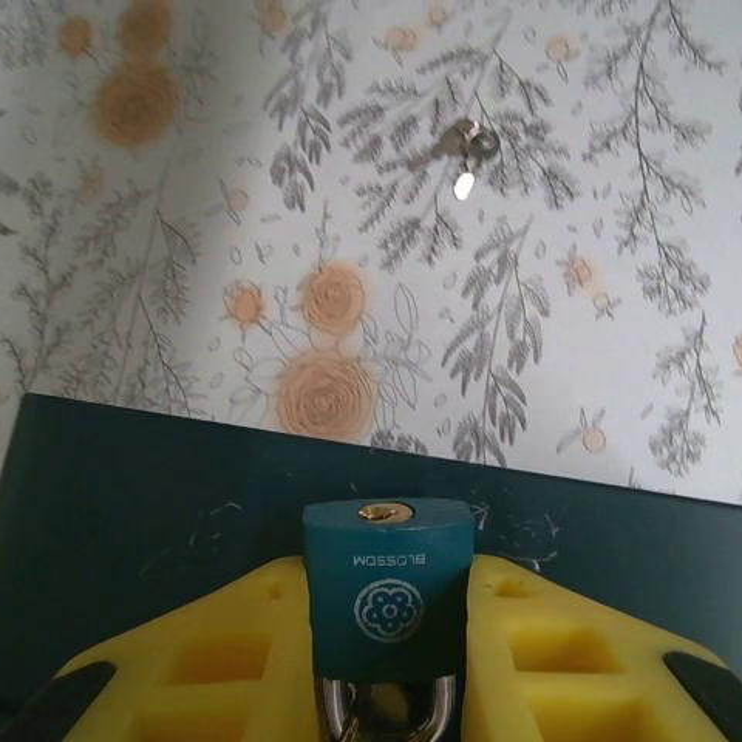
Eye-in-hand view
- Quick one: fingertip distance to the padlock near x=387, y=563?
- 0.016 metres.
